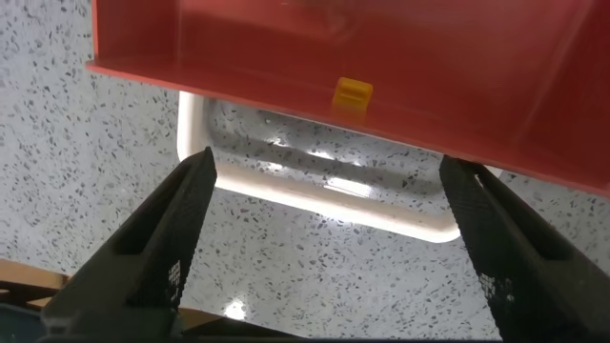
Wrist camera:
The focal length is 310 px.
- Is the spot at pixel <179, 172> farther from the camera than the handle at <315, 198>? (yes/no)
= No.
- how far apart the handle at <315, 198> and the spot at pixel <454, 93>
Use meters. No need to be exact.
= 0.09
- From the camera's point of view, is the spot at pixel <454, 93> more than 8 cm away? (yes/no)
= Yes.
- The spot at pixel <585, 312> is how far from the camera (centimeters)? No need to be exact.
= 6
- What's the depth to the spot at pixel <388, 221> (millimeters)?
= 161
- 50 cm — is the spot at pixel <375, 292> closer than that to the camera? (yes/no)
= Yes.
